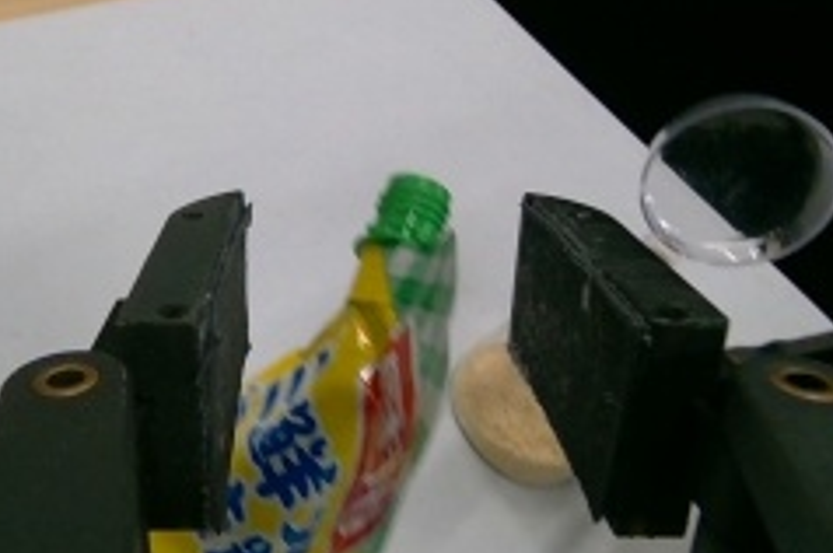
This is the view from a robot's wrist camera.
Input: What is the distance between the camera and the round tan disc at (495, 407)? Roughly is fine.
Output: 373 mm.
Input: If I drew a straight line from the green cap at (414, 208) to the round tan disc at (495, 407), how long would it be? Roughly is fine.
Output: 229 mm.
Input: Looking at the picture, what's the actual width of the green cap at (414, 208)? Roughly is fine.
Output: 15 mm.
